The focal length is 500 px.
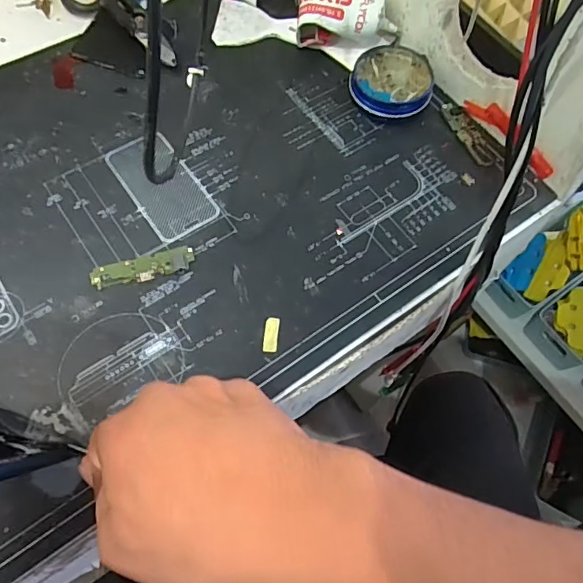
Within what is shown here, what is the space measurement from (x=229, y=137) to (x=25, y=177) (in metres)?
0.15

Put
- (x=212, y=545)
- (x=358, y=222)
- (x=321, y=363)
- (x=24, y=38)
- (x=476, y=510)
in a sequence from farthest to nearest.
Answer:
(x=24, y=38) → (x=358, y=222) → (x=321, y=363) → (x=476, y=510) → (x=212, y=545)

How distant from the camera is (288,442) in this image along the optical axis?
0.21 metres

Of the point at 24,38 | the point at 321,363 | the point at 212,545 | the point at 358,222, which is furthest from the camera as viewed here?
the point at 24,38

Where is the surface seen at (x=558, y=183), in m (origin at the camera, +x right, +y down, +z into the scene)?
(0.196, -0.079, 0.368)

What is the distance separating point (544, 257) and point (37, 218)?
760 millimetres

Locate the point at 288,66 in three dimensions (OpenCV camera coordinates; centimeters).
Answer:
(-0.2, -18.7, 41.5)

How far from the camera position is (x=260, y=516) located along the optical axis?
187 millimetres

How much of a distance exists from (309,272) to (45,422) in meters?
0.18

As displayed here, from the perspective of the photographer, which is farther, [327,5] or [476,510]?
[327,5]

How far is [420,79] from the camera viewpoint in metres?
0.40

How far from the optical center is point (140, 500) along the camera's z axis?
193 mm

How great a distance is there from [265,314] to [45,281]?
143mm

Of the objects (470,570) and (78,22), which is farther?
(78,22)

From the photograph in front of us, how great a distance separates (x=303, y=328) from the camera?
1.043 ft

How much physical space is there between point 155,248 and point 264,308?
8.5 centimetres

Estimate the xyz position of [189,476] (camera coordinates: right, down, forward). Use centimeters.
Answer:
(-4.0, 7.2, 19.5)

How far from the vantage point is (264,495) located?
19.1 centimetres

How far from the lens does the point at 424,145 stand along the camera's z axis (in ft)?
1.27

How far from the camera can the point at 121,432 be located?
0.697ft

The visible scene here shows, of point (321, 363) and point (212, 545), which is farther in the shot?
point (321, 363)

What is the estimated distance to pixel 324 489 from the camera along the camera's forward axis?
0.638 ft

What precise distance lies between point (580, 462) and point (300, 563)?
1.00 m
